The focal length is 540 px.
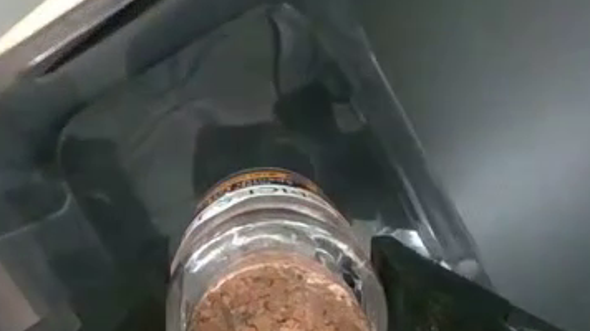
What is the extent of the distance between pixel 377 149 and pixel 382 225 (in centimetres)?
3.1

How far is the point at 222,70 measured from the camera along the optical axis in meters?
0.21

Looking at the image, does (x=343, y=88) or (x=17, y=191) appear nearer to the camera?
(x=17, y=191)

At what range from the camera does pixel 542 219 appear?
0.720 feet

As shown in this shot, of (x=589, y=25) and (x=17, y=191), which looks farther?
(x=589, y=25)

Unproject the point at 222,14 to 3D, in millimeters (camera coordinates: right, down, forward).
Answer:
(-29, -59, 207)

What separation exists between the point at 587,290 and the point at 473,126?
77 mm

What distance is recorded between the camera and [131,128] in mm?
219

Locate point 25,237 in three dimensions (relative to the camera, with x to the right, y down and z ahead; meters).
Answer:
(-0.098, 0.026, 0.184)

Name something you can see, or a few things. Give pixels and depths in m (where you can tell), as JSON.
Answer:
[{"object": "clear bin", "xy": [110, 96]}, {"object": "tan-filled spice jar", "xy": [270, 313], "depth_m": 0.085}]

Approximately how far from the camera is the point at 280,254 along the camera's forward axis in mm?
89

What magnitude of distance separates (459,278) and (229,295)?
0.119 ft

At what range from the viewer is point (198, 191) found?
0.22 m

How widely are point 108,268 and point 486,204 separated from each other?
0.16 m

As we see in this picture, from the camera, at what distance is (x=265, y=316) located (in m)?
0.09

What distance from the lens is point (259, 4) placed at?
0.686 feet

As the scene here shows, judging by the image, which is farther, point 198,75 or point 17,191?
point 198,75

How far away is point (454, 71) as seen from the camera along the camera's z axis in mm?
214
